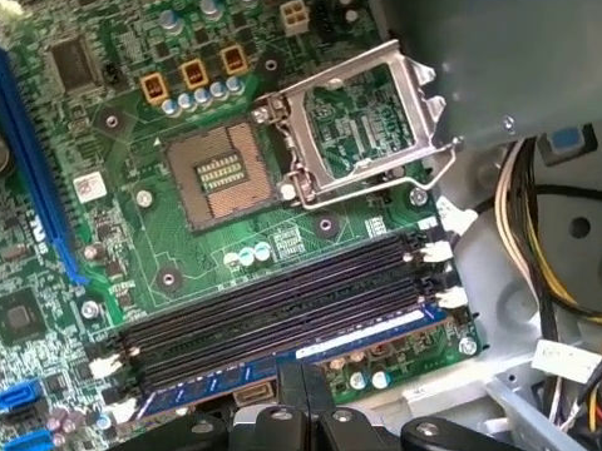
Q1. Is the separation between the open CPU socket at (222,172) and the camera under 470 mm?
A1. yes

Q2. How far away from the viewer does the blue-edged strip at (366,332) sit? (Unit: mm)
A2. 200 mm

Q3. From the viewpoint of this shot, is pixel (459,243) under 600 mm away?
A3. yes

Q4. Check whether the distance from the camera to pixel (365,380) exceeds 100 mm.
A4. yes

